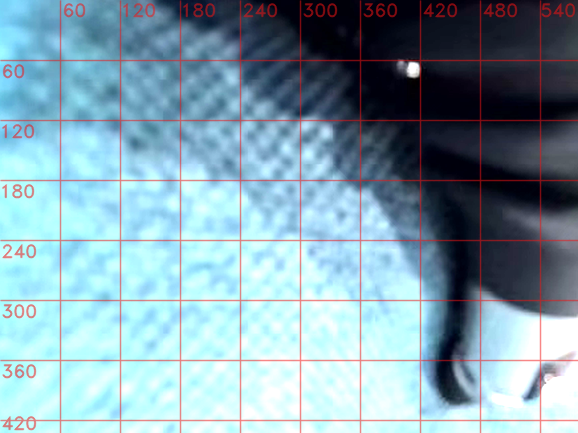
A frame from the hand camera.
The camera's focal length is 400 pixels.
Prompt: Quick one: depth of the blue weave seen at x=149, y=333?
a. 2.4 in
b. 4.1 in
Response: a.

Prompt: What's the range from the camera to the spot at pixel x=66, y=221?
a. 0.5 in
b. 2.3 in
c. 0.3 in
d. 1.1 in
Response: b.

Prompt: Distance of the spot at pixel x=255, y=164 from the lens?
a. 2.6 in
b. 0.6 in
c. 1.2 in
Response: a.

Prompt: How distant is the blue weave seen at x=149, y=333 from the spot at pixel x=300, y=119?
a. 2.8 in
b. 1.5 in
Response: b.

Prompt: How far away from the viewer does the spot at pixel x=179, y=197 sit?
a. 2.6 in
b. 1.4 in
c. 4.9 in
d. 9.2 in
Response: a.

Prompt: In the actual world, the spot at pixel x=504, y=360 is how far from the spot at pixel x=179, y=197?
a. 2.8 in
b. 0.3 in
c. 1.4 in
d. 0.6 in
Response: a.

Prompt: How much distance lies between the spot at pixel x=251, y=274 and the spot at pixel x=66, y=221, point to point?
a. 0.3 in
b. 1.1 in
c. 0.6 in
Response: b.

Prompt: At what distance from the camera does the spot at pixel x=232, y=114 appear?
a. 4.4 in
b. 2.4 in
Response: b.

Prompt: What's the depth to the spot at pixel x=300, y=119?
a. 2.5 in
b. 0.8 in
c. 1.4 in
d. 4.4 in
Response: a.

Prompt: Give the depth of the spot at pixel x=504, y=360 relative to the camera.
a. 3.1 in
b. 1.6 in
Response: a.

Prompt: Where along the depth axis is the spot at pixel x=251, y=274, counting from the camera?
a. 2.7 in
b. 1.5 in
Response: a.

